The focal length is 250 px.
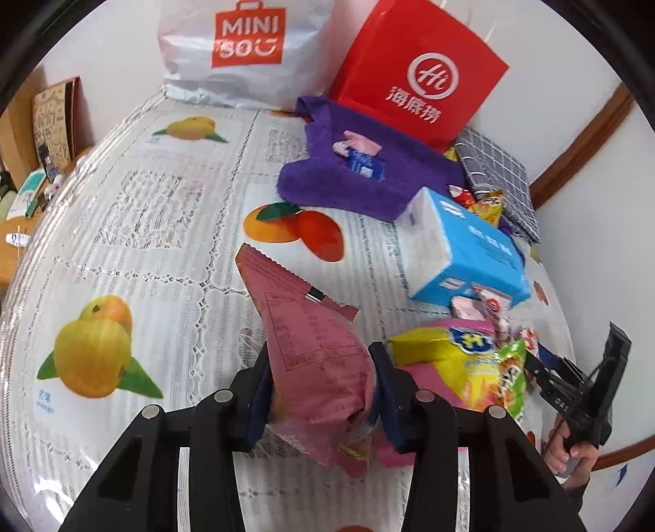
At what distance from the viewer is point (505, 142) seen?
44.5 centimetres

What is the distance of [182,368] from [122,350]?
3.8 centimetres

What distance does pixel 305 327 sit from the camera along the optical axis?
0.293 ft

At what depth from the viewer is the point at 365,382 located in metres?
0.085

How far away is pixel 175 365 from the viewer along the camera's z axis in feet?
0.370

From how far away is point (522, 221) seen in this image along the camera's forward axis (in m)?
0.406

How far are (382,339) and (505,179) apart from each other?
0.578 metres

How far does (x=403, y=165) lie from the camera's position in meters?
0.338

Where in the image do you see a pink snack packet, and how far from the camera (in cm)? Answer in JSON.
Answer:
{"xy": [311, 340], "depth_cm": 8.7}

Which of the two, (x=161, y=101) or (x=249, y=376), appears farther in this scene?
(x=161, y=101)

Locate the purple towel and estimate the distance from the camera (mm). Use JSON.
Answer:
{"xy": [409, 180], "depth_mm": 319}

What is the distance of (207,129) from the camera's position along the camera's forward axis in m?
0.221

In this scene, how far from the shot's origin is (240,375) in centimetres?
8.6

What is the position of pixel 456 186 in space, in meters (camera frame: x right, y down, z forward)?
(0.240, -0.174, 0.382)

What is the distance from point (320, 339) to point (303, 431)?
0.112ft

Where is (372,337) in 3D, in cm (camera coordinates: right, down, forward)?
(3.5, 3.7, 17.1)

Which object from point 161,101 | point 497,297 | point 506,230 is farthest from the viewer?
point 506,230

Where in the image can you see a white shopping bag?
(246, 49)

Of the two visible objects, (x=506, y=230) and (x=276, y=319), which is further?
(x=506, y=230)

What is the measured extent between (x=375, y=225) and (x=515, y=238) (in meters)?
0.434

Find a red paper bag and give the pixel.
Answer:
(422,74)
